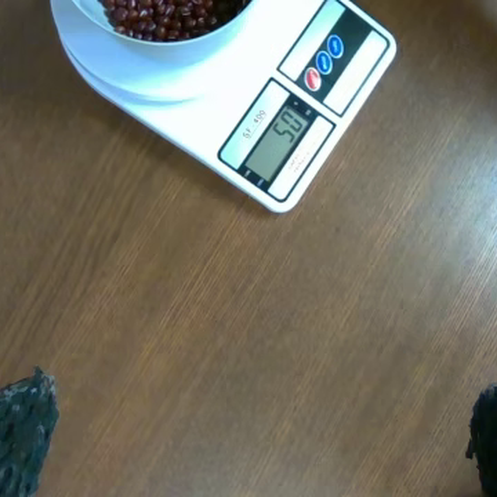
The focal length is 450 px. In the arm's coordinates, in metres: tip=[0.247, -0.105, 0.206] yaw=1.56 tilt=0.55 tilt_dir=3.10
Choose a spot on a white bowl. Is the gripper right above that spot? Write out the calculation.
White bowl: at (192, 50)
Going straight down, the gripper lands at: (263, 326)
Offset right in the image ≈ -0.042 m
Offset up in the image ≈ 0.161 m
Image right, in the arm's axes = (cos(yaw), sin(yaw)) = (cos(1.56), sin(1.56)) = (0.011, 1.000)
Image up, in the arm's axes = (-sin(yaw), cos(yaw)) = (-1.000, 0.011)
Move = offset right × image right + offset up × image up = -0.042 × (0.011, 1.000) + 0.161 × (-1.000, 0.011) = (-0.161, -0.040) m
Goal = tip + move = (0.247, -0.105) + (-0.161, -0.040) = (0.086, -0.145) m
Distance to move = √((-0.161)² + (-0.040)²) = 0.166 m
Lined up (within 0.02 m)? 0.166 ≥ 0.02, so no
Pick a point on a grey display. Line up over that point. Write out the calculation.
Grey display: at (287, 129)
Going straight down, the gripper lands at: (263, 326)
Offset right in the image ≈ 0.016 m
Offset up in the image ≈ 0.136 m
Image right, in the arm's axes = (cos(yaw), sin(yaw)) = (cos(1.56), sin(1.56)) = (0.011, 1.000)
Image up, in the arm's axes = (-sin(yaw), cos(yaw)) = (-1.000, 0.011)
Move = offset right × image right + offset up × image up = 0.016 × (0.011, 1.000) + 0.136 × (-1.000, 0.011) = (-0.136, 0.017) m
Goal = tip + move = (0.247, -0.105) + (-0.136, 0.017) = (0.111, -0.088) m
Distance to move = √((-0.136)² + 0.017²) = 0.137 m
Already lined up (within 0.02 m)? 0.137 ≥ 0.02, so no
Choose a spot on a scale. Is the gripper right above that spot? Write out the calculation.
Scale: at (253, 108)
Going straight down, the gripper lands at: (263, 326)
Offset right in the image ≈ -0.009 m
Offset up in the image ≈ 0.149 m
Image right, in the arm's axes = (cos(yaw), sin(yaw)) = (cos(1.56), sin(1.56)) = (0.011, 1.000)
Image up, in the arm's axes = (-sin(yaw), cos(yaw)) = (-1.000, 0.011)
Move = offset right × image right + offset up × image up = -0.009 × (0.011, 1.000) + 0.149 × (-1.000, 0.011) = (-0.149, -0.007) m
Goal = tip + move = (0.247, -0.105) + (-0.149, -0.007) = (0.098, -0.112) m
Distance to move = √((-0.149)² + (-0.007)²) = 0.149 m
Lined up (within 0.02 m)? 0.149 ≥ 0.02, so no
